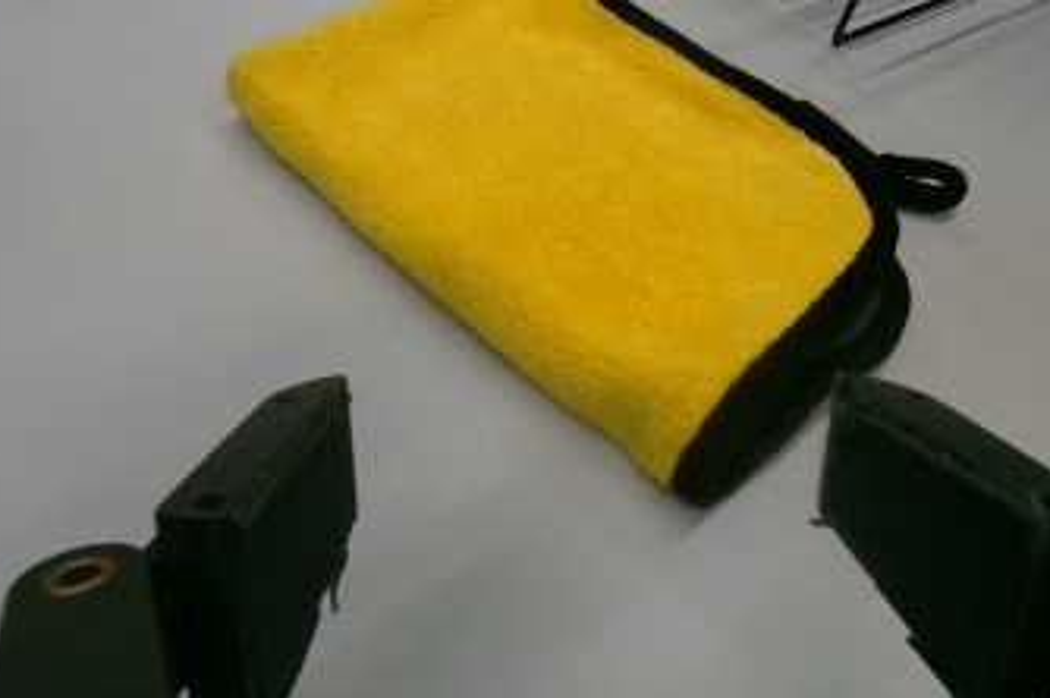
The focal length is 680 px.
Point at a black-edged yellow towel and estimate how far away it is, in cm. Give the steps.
Pixel: (630, 205)
Opposite edges: (259, 48), (876, 362)
Size in the image = sqrt((876 - 259)**2 + (362 - 48)**2) = 692 px
Physical size ~ 22.0 cm
Distance = focal length * physical size / size in the image = 680 * 22.0 / 692 = 21.6 cm
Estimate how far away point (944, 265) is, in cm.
23.9
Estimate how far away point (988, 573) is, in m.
0.070
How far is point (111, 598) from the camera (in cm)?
6.2
